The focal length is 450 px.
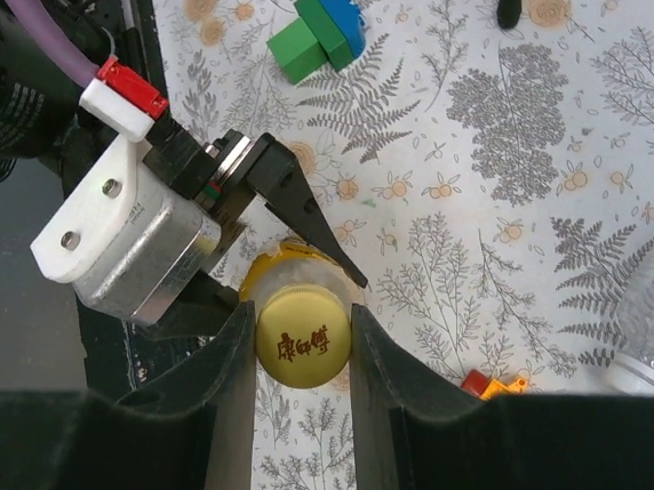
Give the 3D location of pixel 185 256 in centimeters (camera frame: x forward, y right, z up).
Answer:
(13.6, -4.3, -0.4)

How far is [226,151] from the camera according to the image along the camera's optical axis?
0.623 ft

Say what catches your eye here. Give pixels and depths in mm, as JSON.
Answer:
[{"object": "yellow cap", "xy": [302, 340], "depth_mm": 130}]

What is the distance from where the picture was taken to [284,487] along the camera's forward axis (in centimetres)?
35.8

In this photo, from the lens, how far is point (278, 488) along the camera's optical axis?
0.359 m

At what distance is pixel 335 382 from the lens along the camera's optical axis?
1.184ft

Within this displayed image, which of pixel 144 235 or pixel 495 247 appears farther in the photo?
pixel 495 247

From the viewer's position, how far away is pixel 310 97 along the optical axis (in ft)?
1.351

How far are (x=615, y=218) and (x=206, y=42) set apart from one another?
0.401 metres

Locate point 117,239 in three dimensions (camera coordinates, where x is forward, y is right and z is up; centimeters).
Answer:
(12.5, -6.0, 0.2)

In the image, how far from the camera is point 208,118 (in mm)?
440

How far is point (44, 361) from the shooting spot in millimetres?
449

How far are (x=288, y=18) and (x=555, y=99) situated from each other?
0.824ft

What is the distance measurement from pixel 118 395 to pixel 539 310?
0.376 meters

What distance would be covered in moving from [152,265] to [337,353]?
6.0cm

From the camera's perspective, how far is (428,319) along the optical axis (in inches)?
13.75

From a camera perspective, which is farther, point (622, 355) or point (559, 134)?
point (559, 134)

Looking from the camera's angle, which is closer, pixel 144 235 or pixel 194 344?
pixel 144 235
